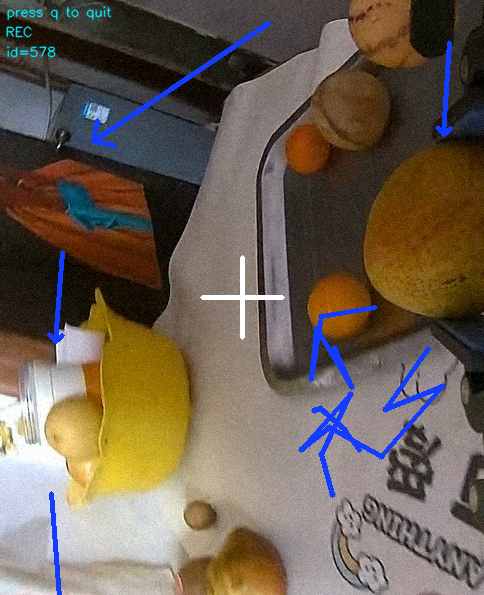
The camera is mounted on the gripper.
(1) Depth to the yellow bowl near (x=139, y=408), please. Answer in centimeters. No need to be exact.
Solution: 41 centimetres
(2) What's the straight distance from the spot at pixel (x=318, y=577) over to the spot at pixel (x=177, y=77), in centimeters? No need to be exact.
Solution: 237 centimetres
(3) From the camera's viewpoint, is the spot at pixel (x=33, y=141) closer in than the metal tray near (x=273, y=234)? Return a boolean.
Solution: False
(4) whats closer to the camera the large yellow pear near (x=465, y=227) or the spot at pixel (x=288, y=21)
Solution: The large yellow pear near (x=465, y=227)
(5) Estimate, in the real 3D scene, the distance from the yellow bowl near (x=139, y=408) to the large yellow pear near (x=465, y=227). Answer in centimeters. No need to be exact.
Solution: 35 centimetres
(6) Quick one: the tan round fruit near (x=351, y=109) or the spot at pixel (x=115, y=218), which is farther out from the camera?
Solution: The spot at pixel (x=115, y=218)
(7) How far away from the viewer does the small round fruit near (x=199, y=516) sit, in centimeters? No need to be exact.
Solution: 38 centimetres
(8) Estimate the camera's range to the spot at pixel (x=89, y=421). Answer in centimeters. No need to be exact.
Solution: 38 centimetres
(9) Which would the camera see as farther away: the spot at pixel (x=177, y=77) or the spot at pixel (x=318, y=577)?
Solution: The spot at pixel (x=177, y=77)
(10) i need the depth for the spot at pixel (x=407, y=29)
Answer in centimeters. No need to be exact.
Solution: 18 centimetres
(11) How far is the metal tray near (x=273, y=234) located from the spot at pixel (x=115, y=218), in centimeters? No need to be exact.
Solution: 82 centimetres
